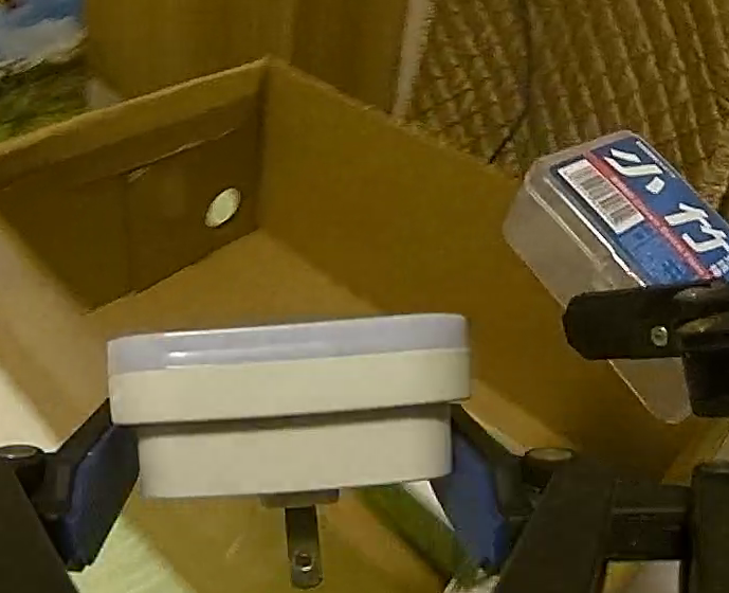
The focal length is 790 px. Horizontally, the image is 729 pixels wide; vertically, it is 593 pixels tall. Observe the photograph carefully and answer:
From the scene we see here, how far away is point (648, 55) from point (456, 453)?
0.704 metres

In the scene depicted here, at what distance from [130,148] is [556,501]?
0.410m

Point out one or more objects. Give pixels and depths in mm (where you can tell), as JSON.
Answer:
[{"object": "metal prong", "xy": [301, 551]}, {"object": "open cardboard box", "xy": [185, 227], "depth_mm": 512}, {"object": "white plug-in adapter", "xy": [289, 399], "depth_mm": 125}]

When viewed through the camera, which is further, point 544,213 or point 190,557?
point 190,557

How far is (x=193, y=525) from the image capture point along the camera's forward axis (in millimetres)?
321

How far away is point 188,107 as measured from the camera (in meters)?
0.471

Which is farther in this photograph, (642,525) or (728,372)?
(728,372)

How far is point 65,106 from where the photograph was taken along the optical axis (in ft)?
1.946

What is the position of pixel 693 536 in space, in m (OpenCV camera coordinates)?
(0.041, 0.030, 0.089)

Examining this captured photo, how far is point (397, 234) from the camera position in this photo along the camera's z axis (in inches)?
18.78

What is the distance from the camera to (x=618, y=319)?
21.3cm

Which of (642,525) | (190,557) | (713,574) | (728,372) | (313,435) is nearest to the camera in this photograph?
(713,574)

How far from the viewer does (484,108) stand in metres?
0.875

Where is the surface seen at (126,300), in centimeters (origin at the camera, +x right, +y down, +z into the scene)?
(-15.2, 0.3, 49.1)

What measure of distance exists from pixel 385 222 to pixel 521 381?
125 mm

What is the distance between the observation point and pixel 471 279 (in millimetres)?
455

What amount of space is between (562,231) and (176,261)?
327 millimetres

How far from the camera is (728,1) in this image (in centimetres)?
66.0
